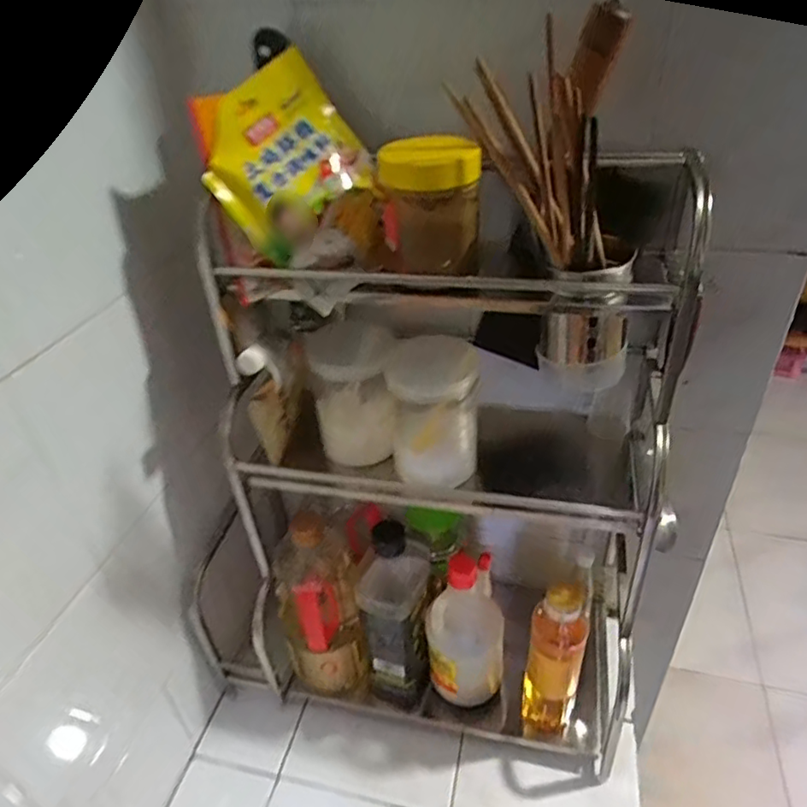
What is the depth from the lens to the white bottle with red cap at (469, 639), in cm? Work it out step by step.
Edges: (463, 551), (463, 707)
Real size parallel to the image plane ~ 17.6 cm
Size in the image = 707 - 551 = 156 px
Focal length ~ 610 px
Depth = focal length * real size / size in the image = 610 * 17.6 / 156 = 68.8 cm
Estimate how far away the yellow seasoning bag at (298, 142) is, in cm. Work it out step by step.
Edges: (231, 88), (321, 213)
Real size parallel to the image plane ~ 12.6 cm
Size in the image = sqrt((321 - 231)**2 + (213 - 88)**2) = 154 px
Depth = focal length * real size / size in the image = 610 * 12.6 / 154 = 49.9 cm
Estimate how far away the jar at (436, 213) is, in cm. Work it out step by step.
Edges: (429, 134), (428, 274)
Real size parallel to the image plane ~ 11.3 cm
Size in the image = sqrt((429 - 428)**2 + (274 - 134)**2) = 140 px
Depth = focal length * real size / size in the image = 610 * 11.3 / 140 = 49.2 cm
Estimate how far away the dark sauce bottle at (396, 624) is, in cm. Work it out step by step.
Edges: (402, 523), (385, 701)
Real size parallel to the image plane ~ 20.1 cm
Size in the image = sqrt((402 - 385)**2 + (701 - 523)**2) = 179 px
Depth = focal length * real size / size in the image = 610 * 20.1 / 179 = 68.5 cm
